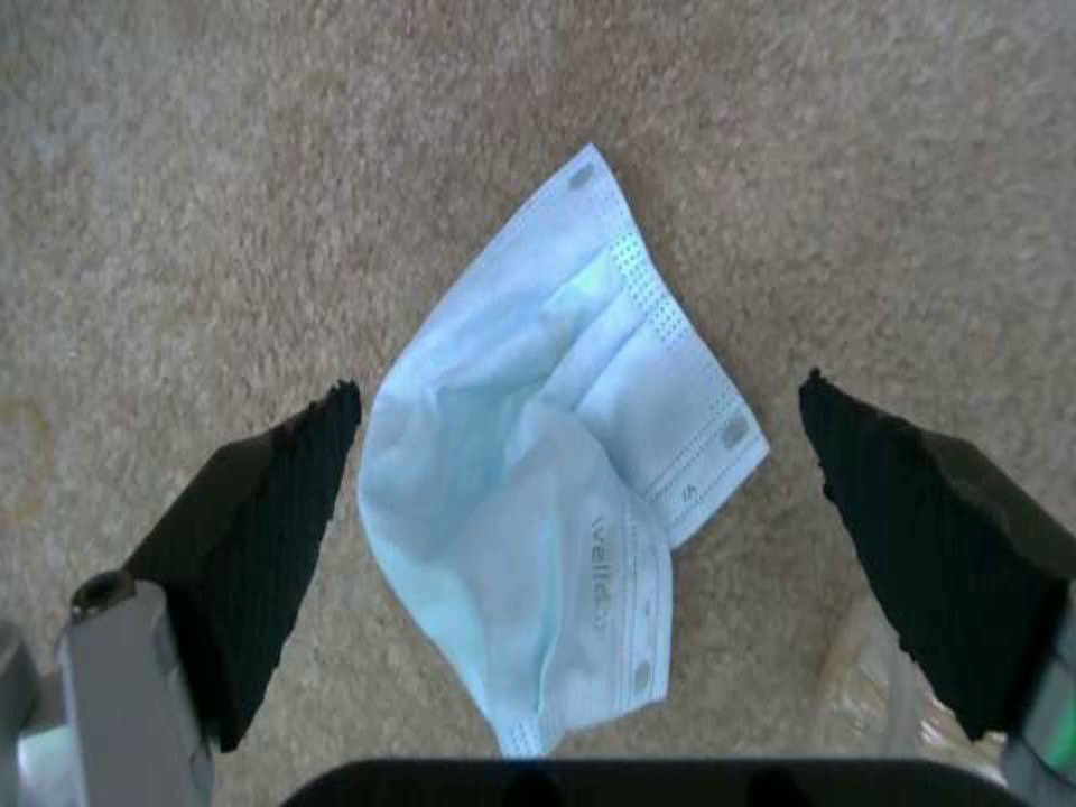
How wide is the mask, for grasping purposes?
10.1 cm
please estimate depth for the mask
15.4 cm
